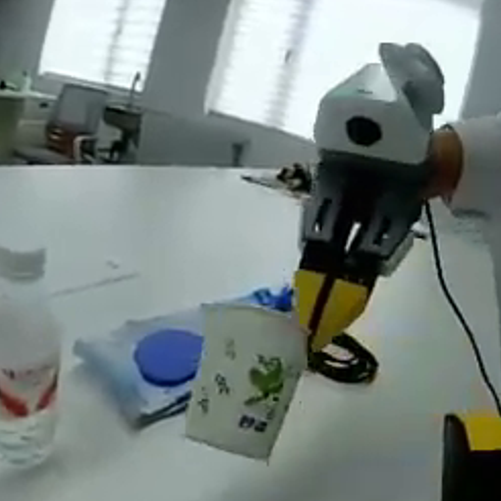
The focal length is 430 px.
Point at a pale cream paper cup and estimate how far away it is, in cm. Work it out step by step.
Pixel: (253, 345)
Edges: (197, 372), (294, 388)
Apparent size = sqrt((294 - 197)^2 + (388 - 372)^2) = 98 px
True size ≈ 5.5 cm
Distance = focal length * true size / apparent size = 430 * 5.5 / 98 = 24.1 cm
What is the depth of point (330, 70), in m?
2.55
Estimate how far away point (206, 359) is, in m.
0.23
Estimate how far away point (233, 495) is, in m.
0.29
